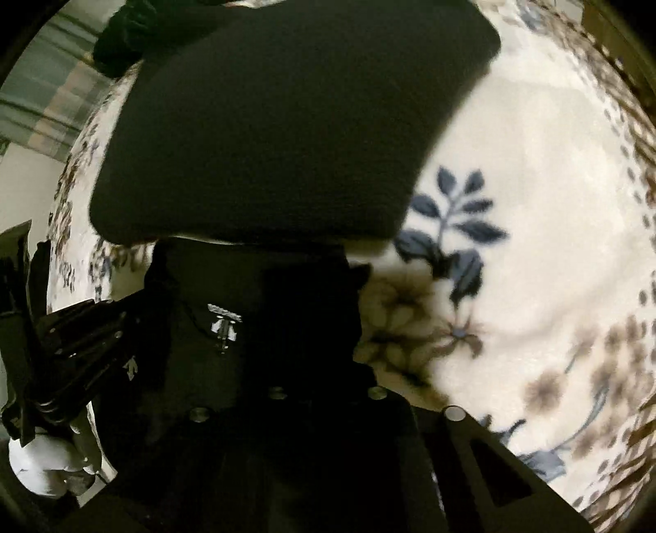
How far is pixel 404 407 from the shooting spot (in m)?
0.077

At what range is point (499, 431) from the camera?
0.087 metres

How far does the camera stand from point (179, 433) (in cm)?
5.9
